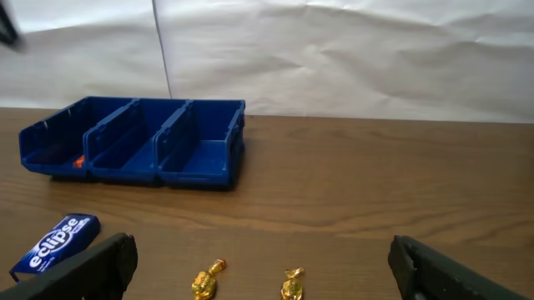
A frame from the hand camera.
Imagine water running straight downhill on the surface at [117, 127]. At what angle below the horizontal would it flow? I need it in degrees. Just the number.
88
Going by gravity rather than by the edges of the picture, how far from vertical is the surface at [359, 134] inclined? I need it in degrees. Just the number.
90
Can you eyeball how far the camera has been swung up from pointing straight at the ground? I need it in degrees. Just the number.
59
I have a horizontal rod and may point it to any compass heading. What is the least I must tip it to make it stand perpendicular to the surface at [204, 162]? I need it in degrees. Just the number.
89
